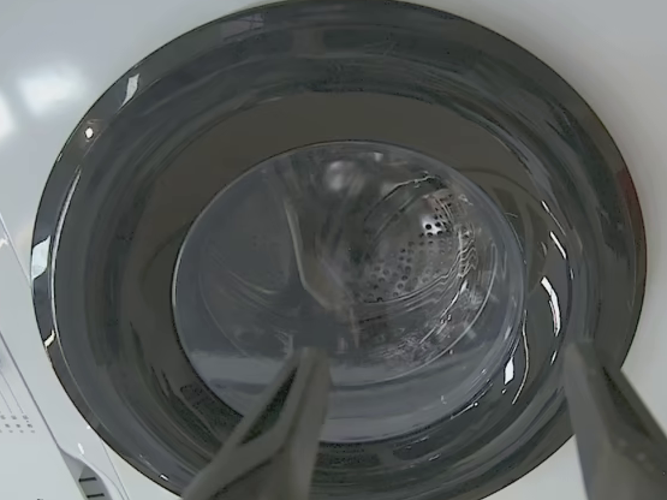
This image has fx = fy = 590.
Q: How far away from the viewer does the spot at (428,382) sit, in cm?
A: The depth is 55.9 centimetres.
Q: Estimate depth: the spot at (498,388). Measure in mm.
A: Around 534 millimetres.
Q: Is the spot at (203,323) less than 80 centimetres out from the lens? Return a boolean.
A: true
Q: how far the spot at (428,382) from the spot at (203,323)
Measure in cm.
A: They're about 21.3 centimetres apart.
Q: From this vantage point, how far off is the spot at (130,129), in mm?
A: Close to 417 millimetres.
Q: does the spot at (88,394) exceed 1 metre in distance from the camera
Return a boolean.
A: false
